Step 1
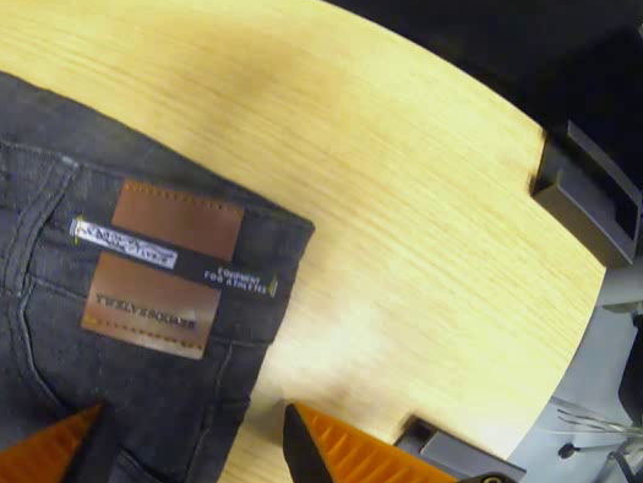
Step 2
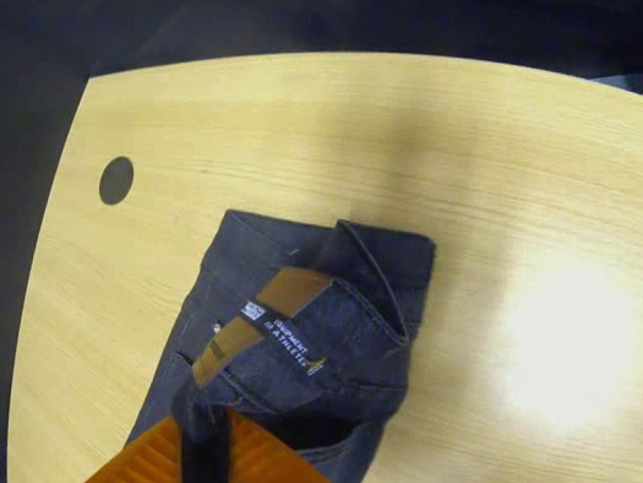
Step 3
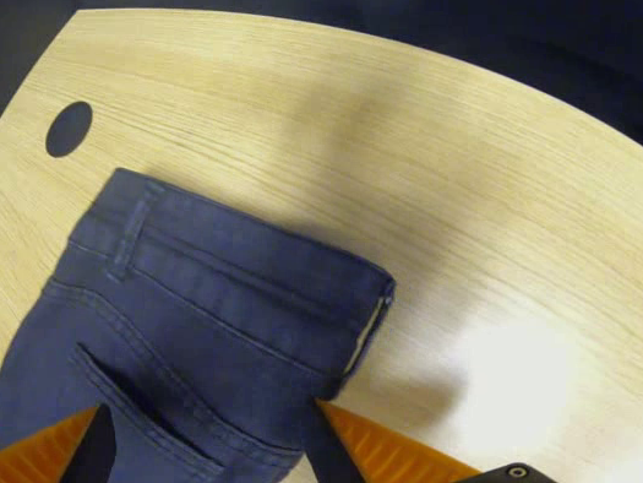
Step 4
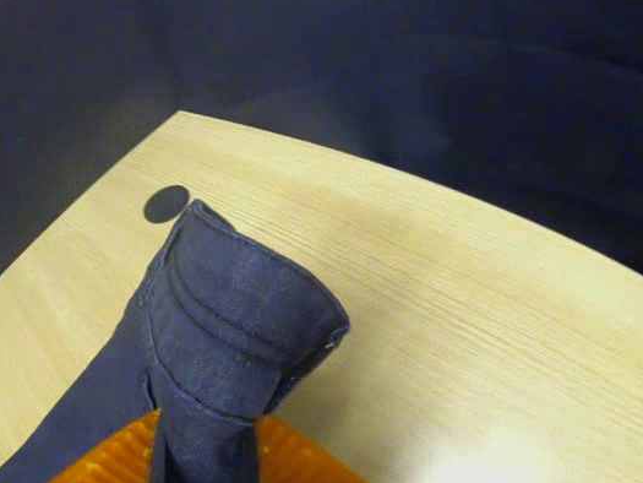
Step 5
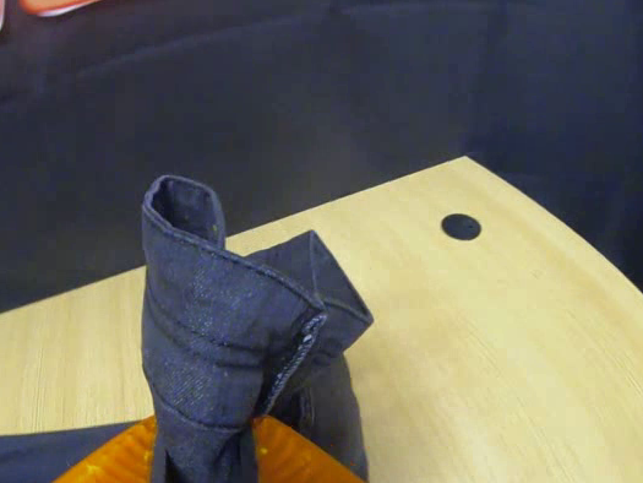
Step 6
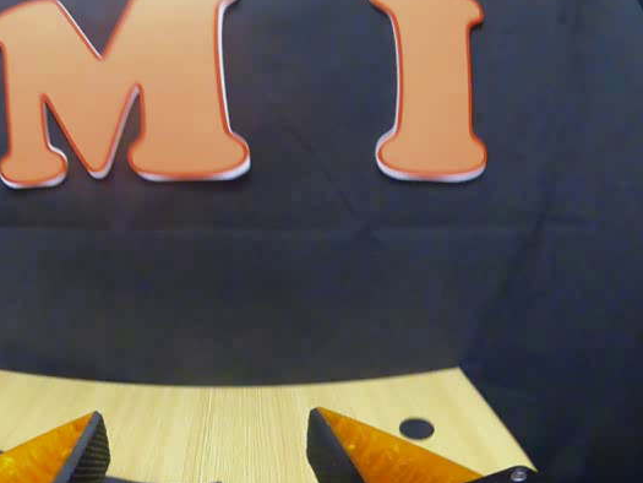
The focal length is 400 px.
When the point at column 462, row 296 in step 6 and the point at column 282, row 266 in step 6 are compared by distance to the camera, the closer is the point at column 282, row 266 in step 6.
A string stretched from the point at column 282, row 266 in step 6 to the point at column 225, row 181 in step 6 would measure 14.7 centimetres.
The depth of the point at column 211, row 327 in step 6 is 53.4 centimetres.
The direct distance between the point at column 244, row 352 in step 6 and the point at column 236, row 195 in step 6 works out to 26.9 centimetres.
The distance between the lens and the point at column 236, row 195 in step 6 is 46.7 centimetres.
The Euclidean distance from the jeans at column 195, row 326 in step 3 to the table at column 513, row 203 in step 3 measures 17.4 centimetres.
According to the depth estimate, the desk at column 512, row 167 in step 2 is 22.3 centimetres from the camera.
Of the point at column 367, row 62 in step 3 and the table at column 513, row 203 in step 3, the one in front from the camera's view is the table at column 513, row 203 in step 3.
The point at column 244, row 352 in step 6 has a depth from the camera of 55.9 centimetres.
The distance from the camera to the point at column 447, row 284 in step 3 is 17.9 centimetres.
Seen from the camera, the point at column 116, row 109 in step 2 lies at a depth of 38.3 centimetres.
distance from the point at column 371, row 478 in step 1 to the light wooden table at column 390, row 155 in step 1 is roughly 15.2 centimetres
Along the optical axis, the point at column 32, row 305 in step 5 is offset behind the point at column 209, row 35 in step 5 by 12.8 centimetres.
